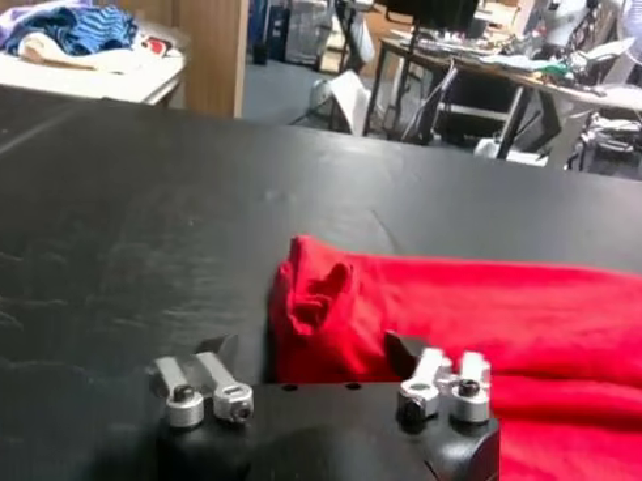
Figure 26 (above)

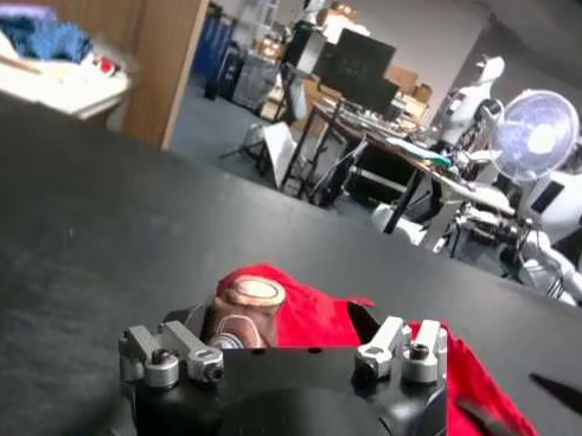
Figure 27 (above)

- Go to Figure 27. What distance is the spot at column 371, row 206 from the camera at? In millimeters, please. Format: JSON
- {"estimate_mm": 4051}
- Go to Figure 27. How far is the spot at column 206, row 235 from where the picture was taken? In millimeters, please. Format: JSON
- {"estimate_mm": 412}
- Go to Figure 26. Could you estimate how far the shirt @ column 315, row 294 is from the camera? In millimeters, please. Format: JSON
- {"estimate_mm": 243}
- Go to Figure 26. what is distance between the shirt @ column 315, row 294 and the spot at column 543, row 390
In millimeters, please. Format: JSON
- {"estimate_mm": 122}
